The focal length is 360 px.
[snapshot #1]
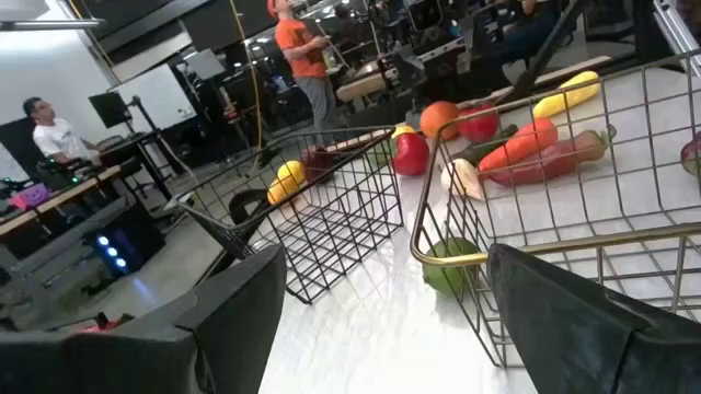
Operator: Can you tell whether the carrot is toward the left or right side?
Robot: Right.
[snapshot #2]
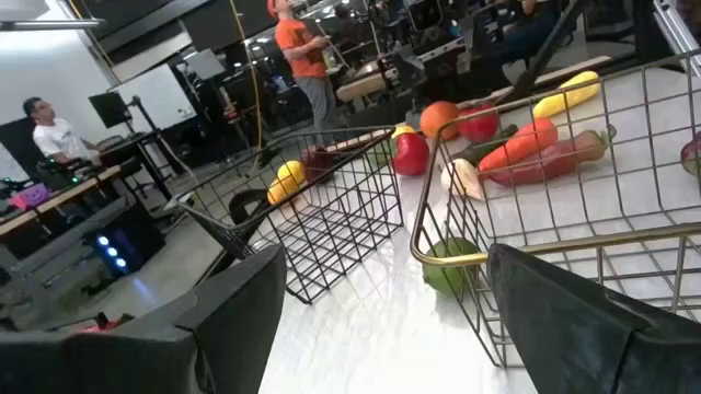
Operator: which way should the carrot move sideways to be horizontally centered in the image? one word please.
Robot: Left.
